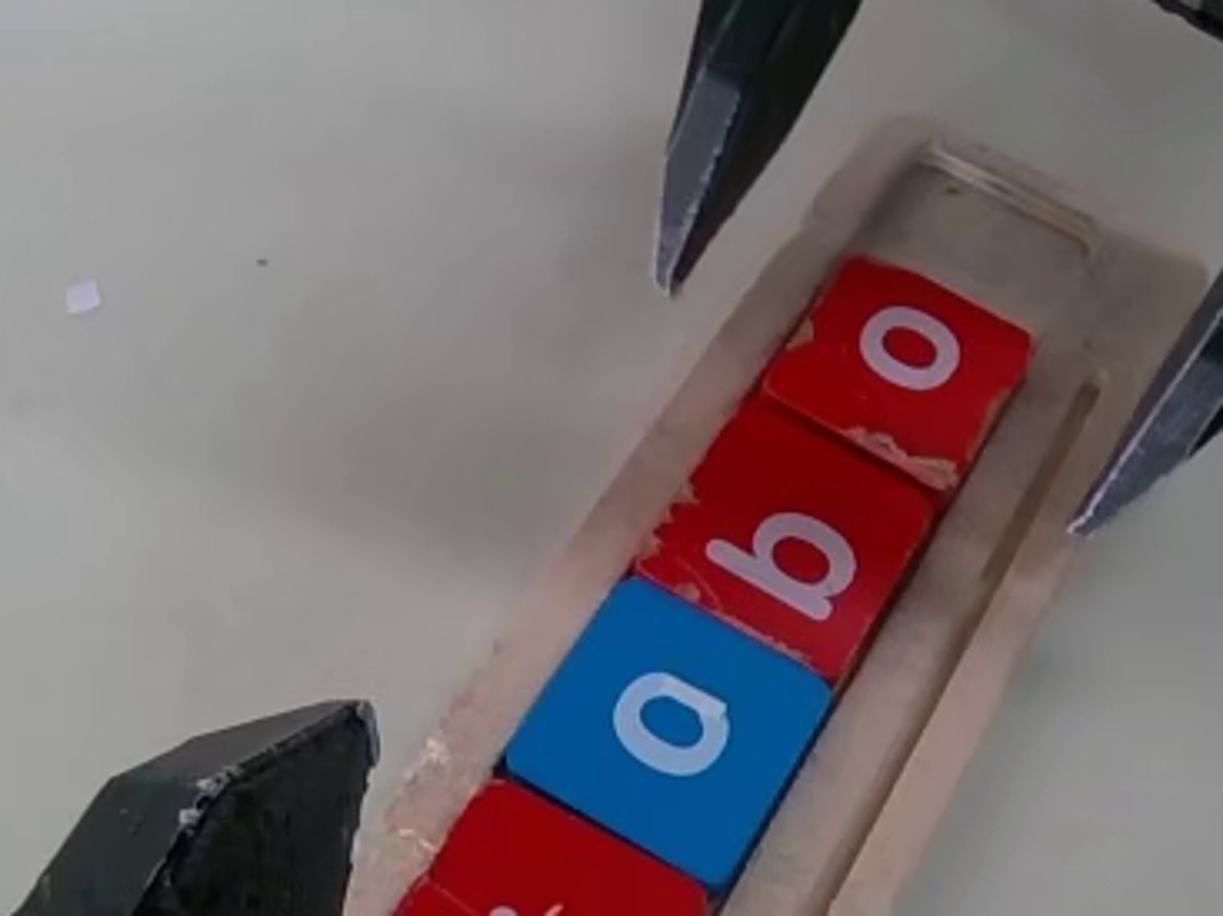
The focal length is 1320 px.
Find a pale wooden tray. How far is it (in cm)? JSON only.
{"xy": [924, 201], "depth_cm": 21.2}
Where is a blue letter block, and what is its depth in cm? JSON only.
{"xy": [674, 731], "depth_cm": 16.6}
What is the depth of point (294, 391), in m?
0.187
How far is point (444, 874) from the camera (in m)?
0.155
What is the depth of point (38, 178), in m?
0.192
